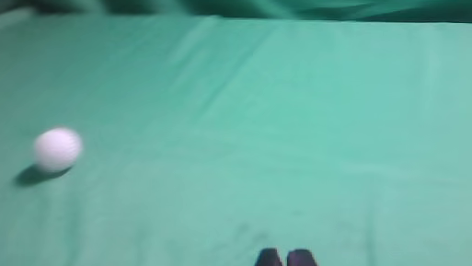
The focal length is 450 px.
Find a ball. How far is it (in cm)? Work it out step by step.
Pixel: (58, 145)
Edges: (55, 128), (62, 170)
Size in the image = sqrt((62 - 55)**2 + (170 - 128)**2) = 43 px
Real size ~ 4.2 cm
Depth = focal length * real size / size in the image = 450 * 4.2 / 43 = 44.0 cm
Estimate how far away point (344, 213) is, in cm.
36.2
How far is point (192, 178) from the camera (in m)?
0.421
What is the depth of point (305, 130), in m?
0.463
